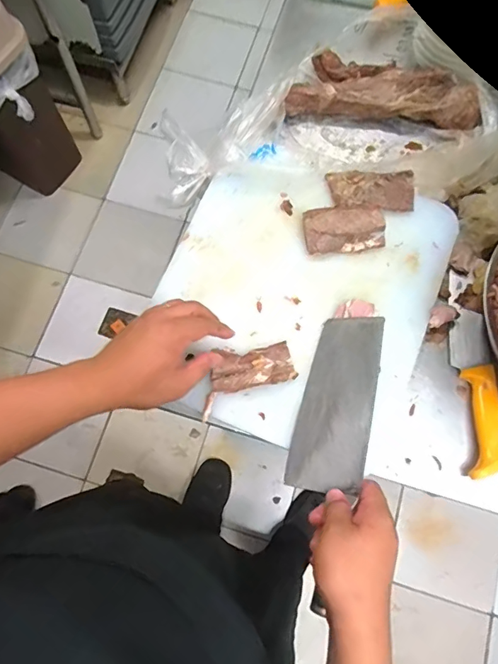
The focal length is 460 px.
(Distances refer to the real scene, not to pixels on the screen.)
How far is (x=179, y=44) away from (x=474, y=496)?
1.968 m

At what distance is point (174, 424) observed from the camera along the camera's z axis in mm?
1430

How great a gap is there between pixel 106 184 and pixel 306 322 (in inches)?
55.35

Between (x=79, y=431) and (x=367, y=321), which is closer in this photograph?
(x=367, y=321)

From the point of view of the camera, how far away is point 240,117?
65.8 cm

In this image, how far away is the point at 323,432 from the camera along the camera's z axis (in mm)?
536

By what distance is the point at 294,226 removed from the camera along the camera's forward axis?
63.3cm

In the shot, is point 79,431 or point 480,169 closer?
point 480,169

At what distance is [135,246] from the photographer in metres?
1.599

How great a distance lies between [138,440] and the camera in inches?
55.41

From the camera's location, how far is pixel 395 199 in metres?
0.632

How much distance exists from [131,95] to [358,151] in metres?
1.319

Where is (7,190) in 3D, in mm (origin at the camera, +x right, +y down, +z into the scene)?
(-829, -487, 1586)

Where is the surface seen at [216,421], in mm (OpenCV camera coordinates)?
(-41, 114, 584)

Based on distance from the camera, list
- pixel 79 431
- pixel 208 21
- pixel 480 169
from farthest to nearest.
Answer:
pixel 208 21, pixel 79 431, pixel 480 169

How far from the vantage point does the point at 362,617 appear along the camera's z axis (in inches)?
14.68

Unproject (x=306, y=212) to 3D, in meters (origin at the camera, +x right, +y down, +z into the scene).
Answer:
(0.077, -0.161, 0.622)

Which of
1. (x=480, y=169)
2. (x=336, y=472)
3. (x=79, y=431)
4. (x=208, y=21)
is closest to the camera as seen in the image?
(x=336, y=472)

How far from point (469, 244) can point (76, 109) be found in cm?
156.2

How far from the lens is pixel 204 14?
6.126 feet

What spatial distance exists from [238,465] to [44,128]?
1177mm

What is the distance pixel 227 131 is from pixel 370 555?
0.574 m
